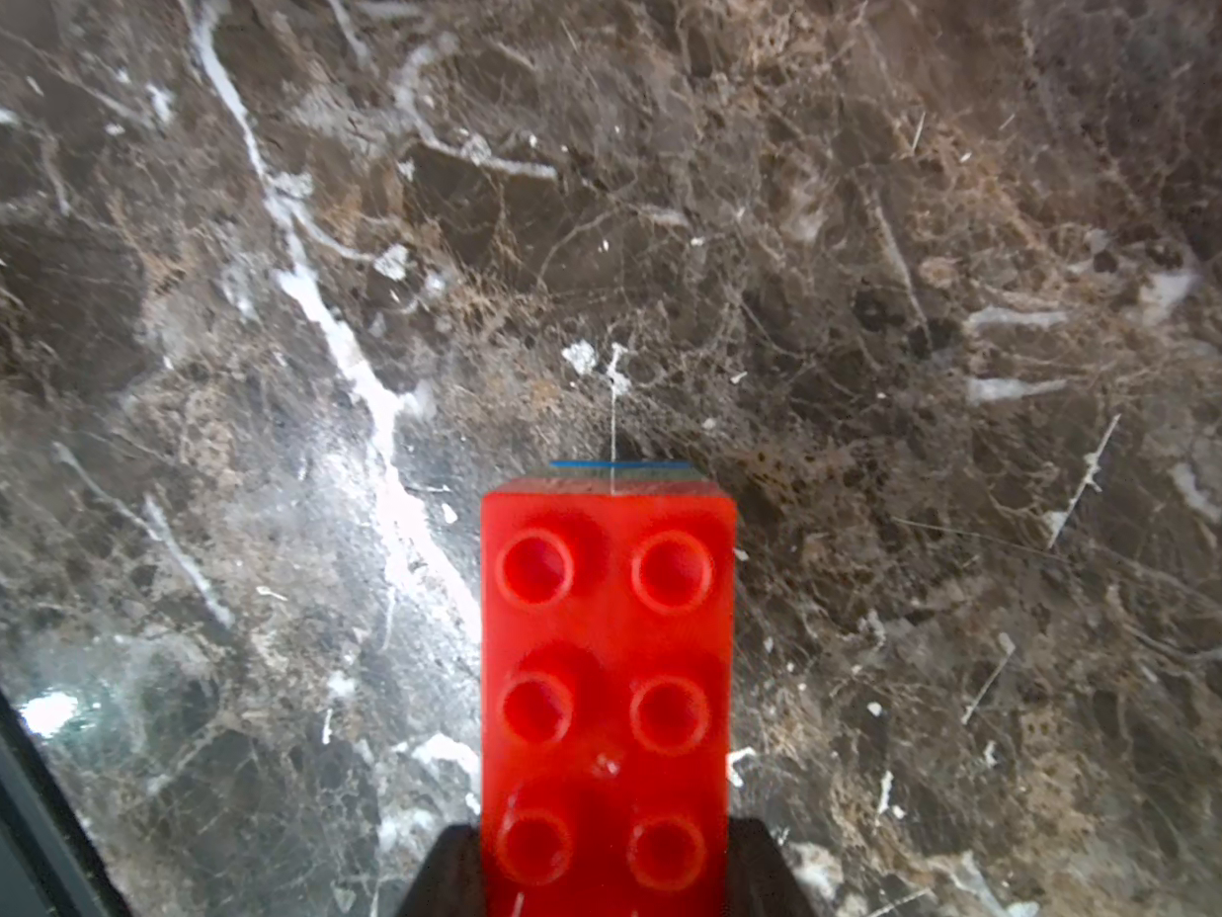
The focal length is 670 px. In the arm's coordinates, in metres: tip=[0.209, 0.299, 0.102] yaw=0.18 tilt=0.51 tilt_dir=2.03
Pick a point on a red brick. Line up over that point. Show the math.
Red brick: pixel (608, 691)
Where the gripper would land: (608, 858)
Error right in the picture ≈ 0.002 m
Error up in the picture ≈ 0.026 m
Picture right, in the arm's axes = (cos(yaw), sin(yaw)) = (cos(0.18), sin(0.18)) = (0.984, 0.179)
Picture up, in the arm's axes = (-sin(yaw), cos(yaw)) = (-0.179, 0.984)
Move = error right × picture right + error up × picture up = 0.002 × (0.984, 0.179) + 0.026 × (-0.179, 0.984) = (-0.003, 0.026) m
New position = tip + move = (0.209, 0.299) + (-0.003, 0.026) = (0.206, 0.325) m
Length of the move = √((-0.003)² + 0.026²) = 0.026 m
Lined up before the move (within 0.02 m)? 0.026 ≥ 0.02, so no
